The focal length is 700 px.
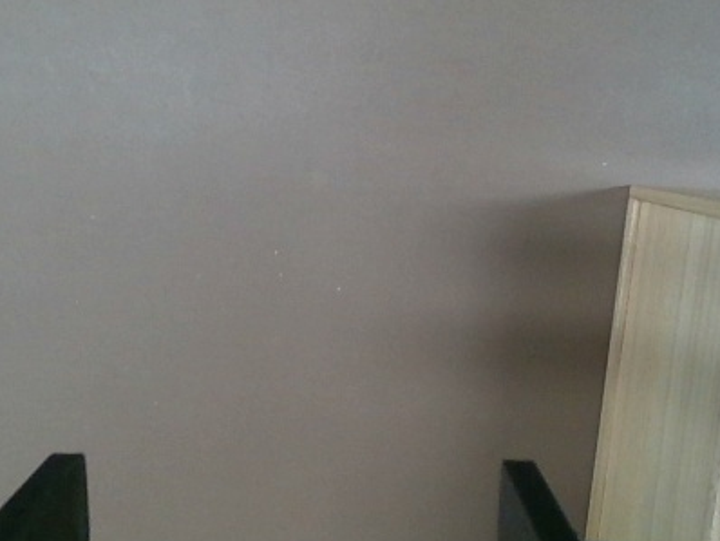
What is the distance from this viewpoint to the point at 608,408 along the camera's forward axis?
65.1cm

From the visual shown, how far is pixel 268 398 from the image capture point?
667mm

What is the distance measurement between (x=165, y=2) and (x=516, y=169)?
0.344 metres

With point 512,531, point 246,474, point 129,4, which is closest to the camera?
point 512,531

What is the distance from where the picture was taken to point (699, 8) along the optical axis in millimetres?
595

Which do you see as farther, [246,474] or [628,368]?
[246,474]

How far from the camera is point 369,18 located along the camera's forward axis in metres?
0.602

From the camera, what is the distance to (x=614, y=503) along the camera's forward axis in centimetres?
63.0

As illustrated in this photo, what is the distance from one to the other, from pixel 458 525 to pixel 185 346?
0.312 meters

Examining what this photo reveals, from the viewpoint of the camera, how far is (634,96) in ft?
1.999

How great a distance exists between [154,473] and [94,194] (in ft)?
0.900

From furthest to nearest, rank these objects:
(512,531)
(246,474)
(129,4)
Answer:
(246,474) > (129,4) > (512,531)

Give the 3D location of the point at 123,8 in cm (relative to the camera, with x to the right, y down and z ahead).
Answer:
(-21.0, -23.3, 60.3)

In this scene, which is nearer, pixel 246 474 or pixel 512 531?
pixel 512 531

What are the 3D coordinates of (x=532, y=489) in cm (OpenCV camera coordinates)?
(3.3, 4.1, 13.5)

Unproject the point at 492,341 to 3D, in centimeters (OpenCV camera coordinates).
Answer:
(12.1, 6.4, 65.2)

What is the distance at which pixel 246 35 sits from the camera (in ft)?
1.988

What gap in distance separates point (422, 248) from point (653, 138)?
0.224 m

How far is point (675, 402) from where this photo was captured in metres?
0.516

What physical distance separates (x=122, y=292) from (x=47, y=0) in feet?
0.889

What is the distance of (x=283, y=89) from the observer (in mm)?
614

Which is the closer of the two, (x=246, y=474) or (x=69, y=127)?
(x=69, y=127)

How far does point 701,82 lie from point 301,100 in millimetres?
348
